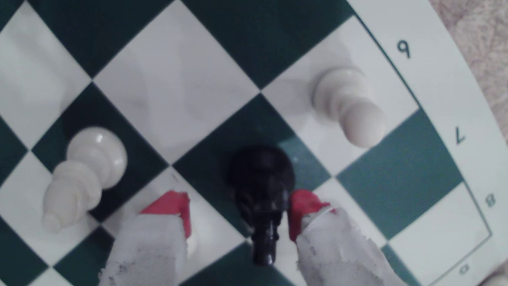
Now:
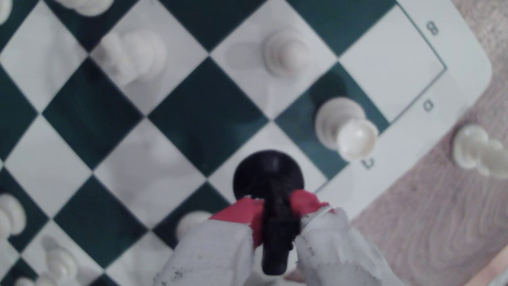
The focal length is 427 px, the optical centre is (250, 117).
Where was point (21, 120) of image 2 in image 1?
[33, 270]
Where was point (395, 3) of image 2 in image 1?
[461, 180]
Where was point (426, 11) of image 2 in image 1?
[489, 184]
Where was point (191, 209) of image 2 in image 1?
out of view
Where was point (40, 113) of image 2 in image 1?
[54, 269]
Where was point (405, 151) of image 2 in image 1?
out of view
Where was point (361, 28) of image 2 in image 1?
[420, 211]
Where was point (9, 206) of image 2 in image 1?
out of view
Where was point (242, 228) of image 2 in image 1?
on the gripper
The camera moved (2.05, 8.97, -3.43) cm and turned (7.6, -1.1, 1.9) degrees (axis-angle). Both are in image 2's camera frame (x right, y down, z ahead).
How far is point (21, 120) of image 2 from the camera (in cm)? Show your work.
Match in image 1: (33, 270)
Lens distortion: too large to triangulate
Depth by eye ≈ 17.9 cm
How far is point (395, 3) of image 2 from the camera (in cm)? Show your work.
Match in image 1: (461, 180)
Lens distortion: too large to triangulate
Depth by eye ≈ 17.0 cm
